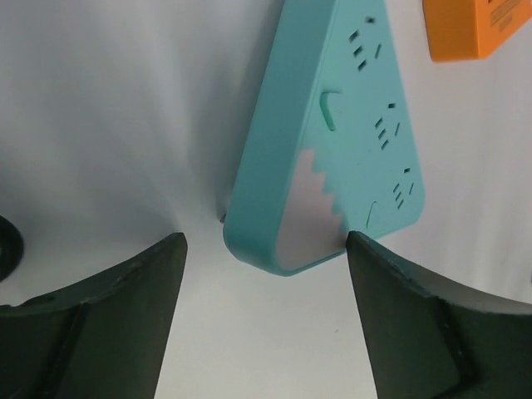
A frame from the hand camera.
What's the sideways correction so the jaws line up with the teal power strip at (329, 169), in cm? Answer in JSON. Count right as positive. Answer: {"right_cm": 2.7}
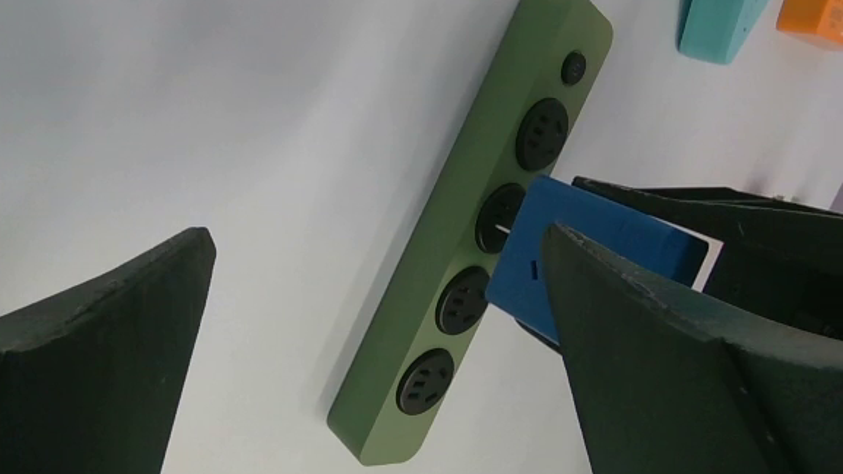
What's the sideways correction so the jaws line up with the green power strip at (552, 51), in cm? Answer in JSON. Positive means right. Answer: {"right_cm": 8.0}
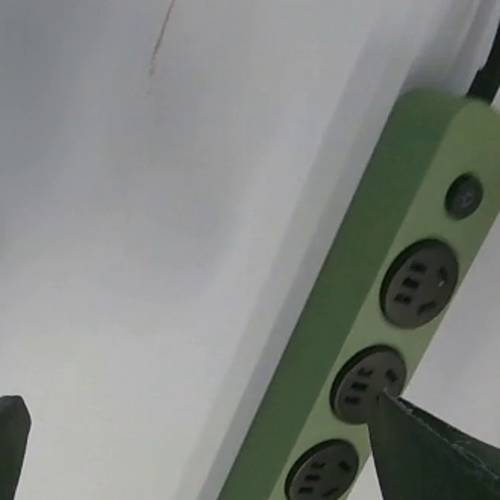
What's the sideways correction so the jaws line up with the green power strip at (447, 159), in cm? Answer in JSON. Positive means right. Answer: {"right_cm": 8.6}
